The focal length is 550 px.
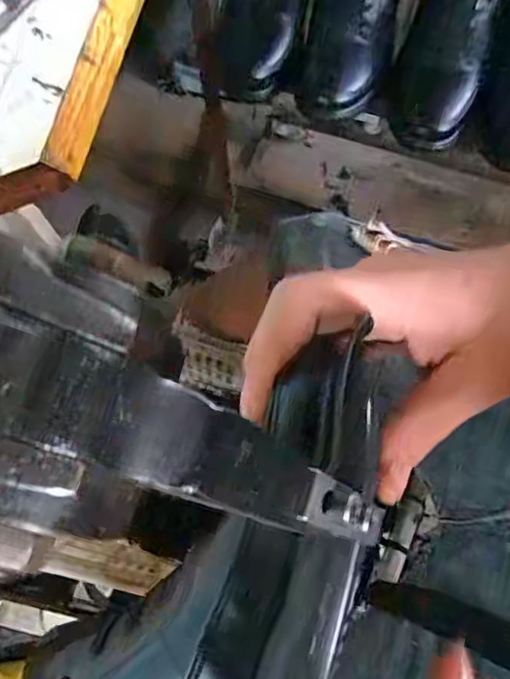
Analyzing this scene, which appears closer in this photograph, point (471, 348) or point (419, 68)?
point (471, 348)

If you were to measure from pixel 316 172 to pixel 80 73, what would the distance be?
0.893m

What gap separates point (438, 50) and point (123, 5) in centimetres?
38.9

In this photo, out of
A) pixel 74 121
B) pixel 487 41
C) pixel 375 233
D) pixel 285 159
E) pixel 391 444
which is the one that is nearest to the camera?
pixel 391 444

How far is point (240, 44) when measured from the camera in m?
0.749

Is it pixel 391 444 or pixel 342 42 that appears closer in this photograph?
pixel 391 444

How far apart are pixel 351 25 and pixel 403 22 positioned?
0.193ft

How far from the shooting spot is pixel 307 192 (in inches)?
51.05

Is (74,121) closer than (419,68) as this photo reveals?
Yes

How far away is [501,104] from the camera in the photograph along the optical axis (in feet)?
2.198

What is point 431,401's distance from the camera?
0.215 meters

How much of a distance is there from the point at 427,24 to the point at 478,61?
0.071 meters

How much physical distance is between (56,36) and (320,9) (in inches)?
15.04

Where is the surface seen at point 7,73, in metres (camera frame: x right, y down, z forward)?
(-0.180, -0.188, 0.431)

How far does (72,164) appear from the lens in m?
0.428

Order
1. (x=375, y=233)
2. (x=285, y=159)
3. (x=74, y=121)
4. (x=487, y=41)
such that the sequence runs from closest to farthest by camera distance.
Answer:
(x=74, y=121)
(x=375, y=233)
(x=487, y=41)
(x=285, y=159)

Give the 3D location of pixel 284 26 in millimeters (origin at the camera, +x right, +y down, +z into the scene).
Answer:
(35, -366, 722)

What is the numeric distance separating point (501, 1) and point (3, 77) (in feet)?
1.775

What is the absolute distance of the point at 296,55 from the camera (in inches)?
28.71

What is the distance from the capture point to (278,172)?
4.176 feet

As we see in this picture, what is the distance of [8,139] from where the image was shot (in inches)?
16.17

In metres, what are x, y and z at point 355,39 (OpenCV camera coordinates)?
(0.119, -0.345, 0.709)

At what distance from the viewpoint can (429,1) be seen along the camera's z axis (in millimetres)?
681
